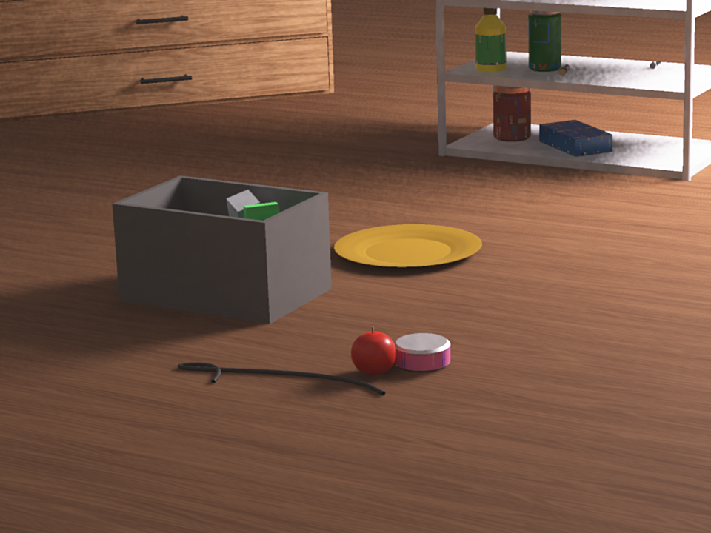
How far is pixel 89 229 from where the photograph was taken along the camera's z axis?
11.483 ft

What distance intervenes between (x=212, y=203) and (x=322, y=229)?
23.0 centimetres

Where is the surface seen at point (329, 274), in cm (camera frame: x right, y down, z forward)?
(-4.3, 1.3, 308.3)

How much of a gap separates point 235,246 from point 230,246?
0.010 metres

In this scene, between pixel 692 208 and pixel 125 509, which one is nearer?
pixel 125 509

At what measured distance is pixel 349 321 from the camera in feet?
9.601

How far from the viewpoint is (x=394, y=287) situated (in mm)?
3089

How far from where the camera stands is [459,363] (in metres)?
2.727

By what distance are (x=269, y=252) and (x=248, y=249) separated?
35 millimetres

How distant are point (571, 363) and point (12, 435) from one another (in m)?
0.826

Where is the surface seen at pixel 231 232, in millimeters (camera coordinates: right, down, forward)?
(-200, -55, 2915)

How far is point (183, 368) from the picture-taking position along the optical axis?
273.3cm

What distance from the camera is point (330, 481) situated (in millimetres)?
2327

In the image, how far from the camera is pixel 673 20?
551.4 centimetres

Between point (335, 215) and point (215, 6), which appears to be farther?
point (215, 6)

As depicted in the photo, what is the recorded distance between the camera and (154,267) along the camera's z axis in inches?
118.64
